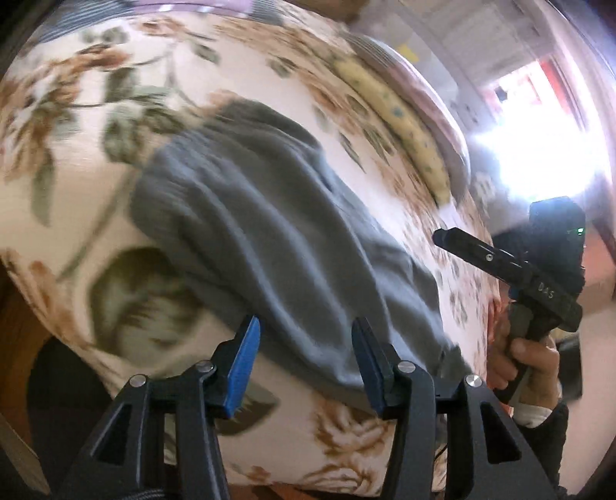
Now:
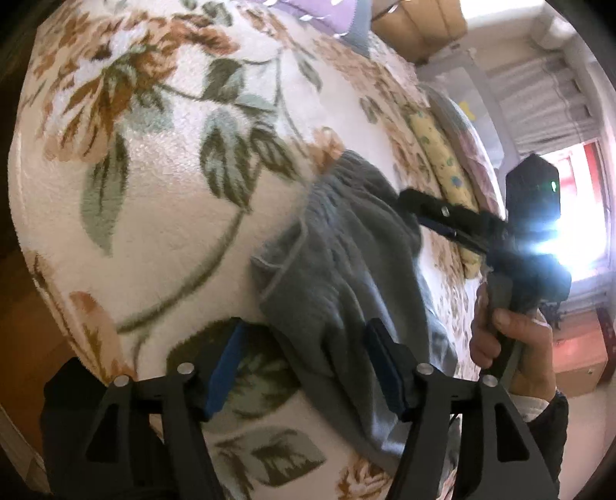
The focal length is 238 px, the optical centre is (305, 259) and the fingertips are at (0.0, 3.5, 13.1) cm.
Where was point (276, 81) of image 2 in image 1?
[170, 69]
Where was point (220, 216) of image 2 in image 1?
[115, 174]
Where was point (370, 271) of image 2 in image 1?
[251, 180]
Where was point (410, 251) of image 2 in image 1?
[304, 160]
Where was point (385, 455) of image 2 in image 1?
[351, 389]
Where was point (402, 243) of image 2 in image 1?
[292, 154]
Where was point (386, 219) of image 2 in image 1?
[271, 138]
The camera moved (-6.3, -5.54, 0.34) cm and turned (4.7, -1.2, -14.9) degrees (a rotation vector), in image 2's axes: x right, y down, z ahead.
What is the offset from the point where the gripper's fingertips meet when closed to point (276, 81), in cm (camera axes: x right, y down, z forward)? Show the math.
Match in image 1: (170, 69)
Lens distortion: too large to triangulate
Depth ≈ 18.3 cm
Right of the camera ≈ -2.8 cm
Down from the camera ≈ -17.5 cm
From the fingertips = (right, down, depth) - fingertips = (-2.8, -17.5, 18.3) - (0.0, 3.5, 13.1) = (-2.8, -21.0, 5.2) cm
Between the fingers? no
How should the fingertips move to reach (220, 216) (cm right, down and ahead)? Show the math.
Match in image 1: (115, 174)
Lens distortion: too large to triangulate
Depth ≈ 12.3 cm
Right of the camera ≈ -4.7 cm
Down from the camera ≈ -2.4 cm
From the fingertips = (right, down, depth) - fingertips = (-4.7, -2.4, 12.3) - (0.0, 3.5, 13.1) = (-4.7, -5.9, -0.8) cm
Between the fingers? no
